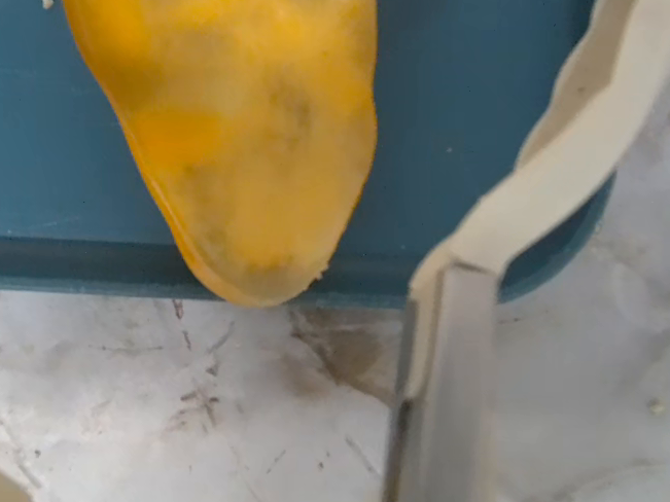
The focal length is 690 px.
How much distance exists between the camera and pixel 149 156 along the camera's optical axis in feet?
0.41

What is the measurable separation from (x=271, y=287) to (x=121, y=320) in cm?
4.7

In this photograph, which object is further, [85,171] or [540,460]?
[540,460]

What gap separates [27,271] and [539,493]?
12.5 cm

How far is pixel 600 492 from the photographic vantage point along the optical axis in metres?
0.18

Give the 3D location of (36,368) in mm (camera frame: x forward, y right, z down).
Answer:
(154, -71, 26)

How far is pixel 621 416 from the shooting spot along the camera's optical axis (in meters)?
0.18

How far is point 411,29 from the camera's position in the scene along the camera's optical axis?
167 mm

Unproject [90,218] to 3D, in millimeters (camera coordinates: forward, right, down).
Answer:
(153, -58, -7)

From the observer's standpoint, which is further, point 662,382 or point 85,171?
point 662,382

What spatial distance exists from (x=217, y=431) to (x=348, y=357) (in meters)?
0.03

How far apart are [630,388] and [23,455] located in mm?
141

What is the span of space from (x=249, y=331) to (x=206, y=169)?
50 millimetres

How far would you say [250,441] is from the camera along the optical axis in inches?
6.39

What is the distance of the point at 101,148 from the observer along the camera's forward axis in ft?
0.50

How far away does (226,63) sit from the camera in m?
0.12

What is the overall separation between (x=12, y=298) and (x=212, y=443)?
5.7cm

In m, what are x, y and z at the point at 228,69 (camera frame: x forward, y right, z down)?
(0.122, -0.020, -0.030)

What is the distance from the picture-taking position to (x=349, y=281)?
0.528 feet

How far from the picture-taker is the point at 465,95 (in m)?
0.17
